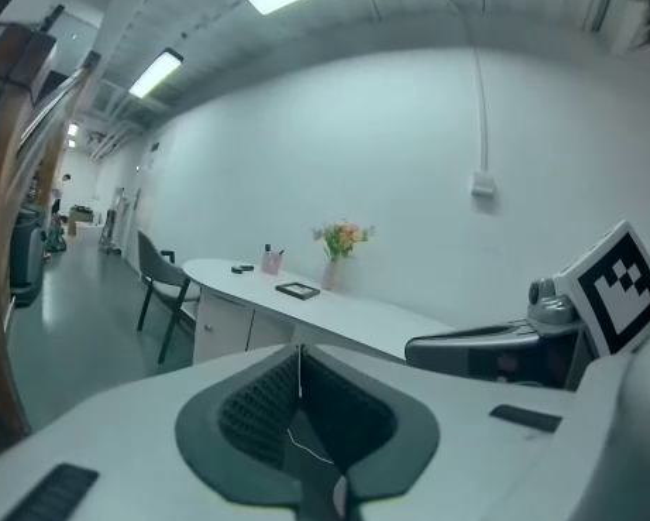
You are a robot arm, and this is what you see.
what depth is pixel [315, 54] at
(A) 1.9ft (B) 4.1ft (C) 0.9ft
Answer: B
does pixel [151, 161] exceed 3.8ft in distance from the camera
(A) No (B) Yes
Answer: B
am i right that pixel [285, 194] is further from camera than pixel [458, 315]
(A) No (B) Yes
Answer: B
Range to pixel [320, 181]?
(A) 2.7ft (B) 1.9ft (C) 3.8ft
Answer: C
